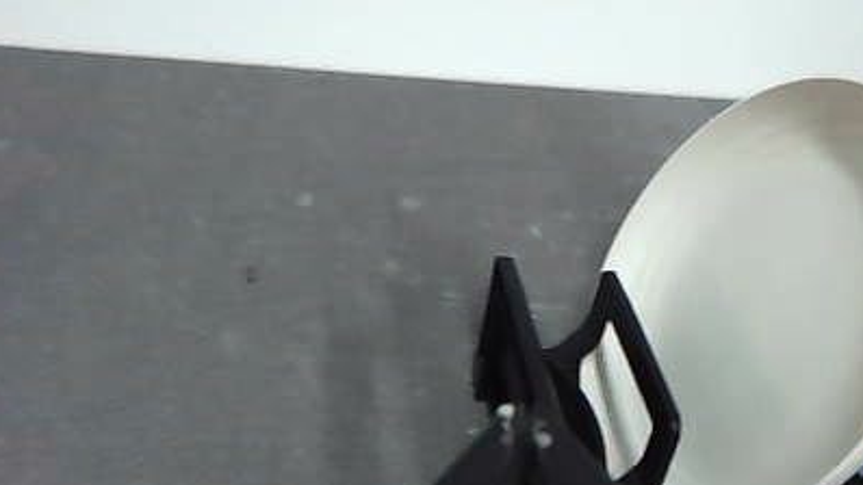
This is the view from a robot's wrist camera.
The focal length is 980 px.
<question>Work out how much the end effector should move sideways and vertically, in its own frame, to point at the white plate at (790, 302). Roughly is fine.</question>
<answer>0.11 metres right and 0.10 metres down</answer>
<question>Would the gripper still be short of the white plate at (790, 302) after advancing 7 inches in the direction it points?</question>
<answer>Yep</answer>
